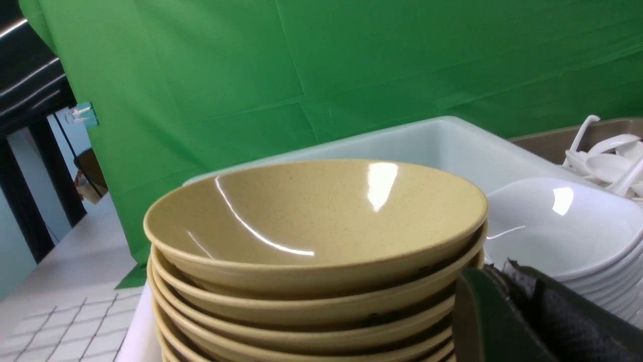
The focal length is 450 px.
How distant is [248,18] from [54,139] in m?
0.849

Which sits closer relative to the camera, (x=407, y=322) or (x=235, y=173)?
(x=407, y=322)

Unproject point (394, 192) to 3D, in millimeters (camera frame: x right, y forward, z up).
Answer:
(57, 360, -4)

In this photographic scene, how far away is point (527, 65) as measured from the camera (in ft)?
2.077

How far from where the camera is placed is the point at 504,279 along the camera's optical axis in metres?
0.107

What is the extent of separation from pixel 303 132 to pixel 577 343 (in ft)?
1.914

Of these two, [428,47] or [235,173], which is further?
[428,47]

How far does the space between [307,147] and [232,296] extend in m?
0.453

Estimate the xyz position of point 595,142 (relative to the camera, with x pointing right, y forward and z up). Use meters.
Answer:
(0.378, 0.633, 0.061)

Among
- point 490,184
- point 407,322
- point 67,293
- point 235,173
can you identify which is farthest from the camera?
point 67,293

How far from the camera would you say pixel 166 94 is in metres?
0.628

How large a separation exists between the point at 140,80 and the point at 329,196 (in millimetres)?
380

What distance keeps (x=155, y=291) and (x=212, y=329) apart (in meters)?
0.055

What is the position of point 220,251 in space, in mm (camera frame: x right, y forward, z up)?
(-72, 319, -45)

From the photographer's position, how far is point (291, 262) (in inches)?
13.29

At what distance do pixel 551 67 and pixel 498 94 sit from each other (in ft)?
0.257

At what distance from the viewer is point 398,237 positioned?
339 millimetres

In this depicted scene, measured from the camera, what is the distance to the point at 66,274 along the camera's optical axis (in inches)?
29.92

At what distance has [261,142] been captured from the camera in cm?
65.6

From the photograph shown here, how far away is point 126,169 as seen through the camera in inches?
26.12

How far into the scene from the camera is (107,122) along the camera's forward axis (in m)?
0.639

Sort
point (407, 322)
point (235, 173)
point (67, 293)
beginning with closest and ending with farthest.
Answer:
1. point (407, 322)
2. point (235, 173)
3. point (67, 293)
